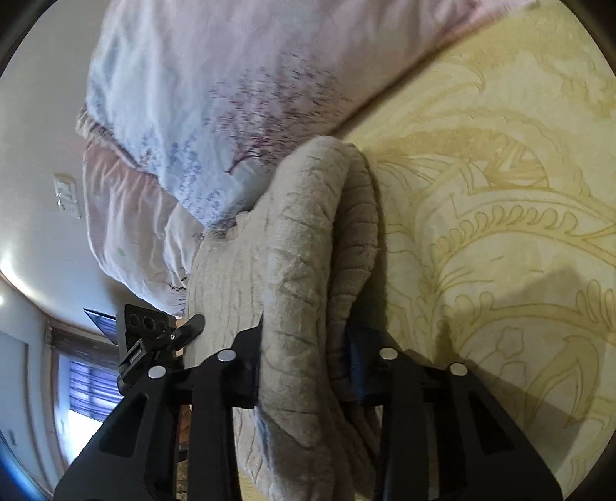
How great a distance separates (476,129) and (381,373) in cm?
12.0

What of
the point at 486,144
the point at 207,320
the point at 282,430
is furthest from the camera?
the point at 207,320

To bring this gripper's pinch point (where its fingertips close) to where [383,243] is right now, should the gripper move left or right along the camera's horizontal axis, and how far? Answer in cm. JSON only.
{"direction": "right", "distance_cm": 4.0}

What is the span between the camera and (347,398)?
85 millimetres

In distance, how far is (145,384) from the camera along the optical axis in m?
0.057

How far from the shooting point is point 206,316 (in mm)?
207

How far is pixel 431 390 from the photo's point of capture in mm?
63

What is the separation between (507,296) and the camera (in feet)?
0.211

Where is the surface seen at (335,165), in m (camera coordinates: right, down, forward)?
(0.014, -0.043, 0.113)

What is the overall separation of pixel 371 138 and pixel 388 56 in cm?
6.5

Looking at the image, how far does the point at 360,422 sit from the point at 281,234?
0.091 m

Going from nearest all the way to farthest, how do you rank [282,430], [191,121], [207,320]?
[282,430]
[191,121]
[207,320]

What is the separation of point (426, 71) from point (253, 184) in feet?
0.614

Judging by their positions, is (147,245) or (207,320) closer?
(207,320)

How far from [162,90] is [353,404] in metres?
0.268

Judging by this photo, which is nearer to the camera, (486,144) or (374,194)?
(486,144)

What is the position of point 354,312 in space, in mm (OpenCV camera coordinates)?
(25, 33, 122)

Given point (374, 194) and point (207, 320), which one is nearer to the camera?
point (374, 194)

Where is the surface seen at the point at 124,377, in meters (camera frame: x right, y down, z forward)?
(-0.206, 0.142, 0.178)

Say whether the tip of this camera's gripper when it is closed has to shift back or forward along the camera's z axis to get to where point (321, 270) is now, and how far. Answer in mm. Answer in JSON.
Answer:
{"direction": "back", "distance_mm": 36}

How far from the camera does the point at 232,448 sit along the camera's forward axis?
4.3cm

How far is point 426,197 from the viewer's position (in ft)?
0.349

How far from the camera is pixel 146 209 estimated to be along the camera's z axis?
33.8 centimetres

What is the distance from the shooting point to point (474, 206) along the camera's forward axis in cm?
8.4

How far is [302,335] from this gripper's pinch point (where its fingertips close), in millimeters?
50

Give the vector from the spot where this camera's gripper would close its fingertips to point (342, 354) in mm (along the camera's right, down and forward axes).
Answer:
(13, 7, -38)

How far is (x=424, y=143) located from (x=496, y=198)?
0.055 metres
